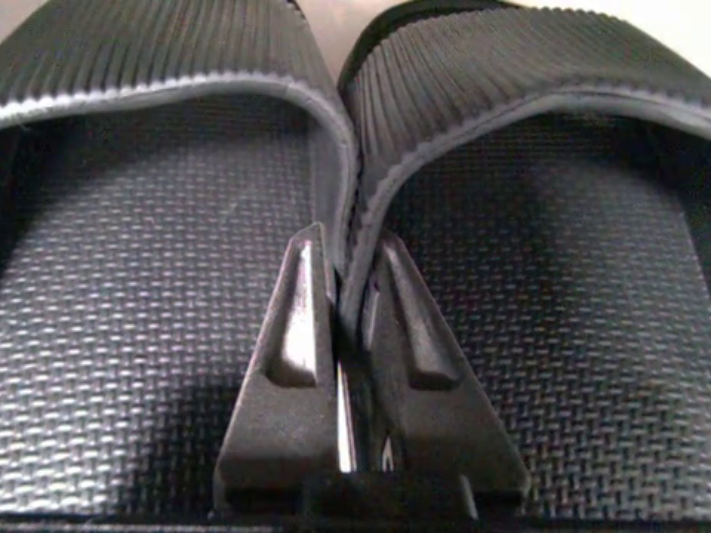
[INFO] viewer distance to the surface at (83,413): 0.136 meters
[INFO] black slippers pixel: (135,253)
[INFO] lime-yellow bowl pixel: Not in view
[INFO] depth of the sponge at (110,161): No sponge in this image
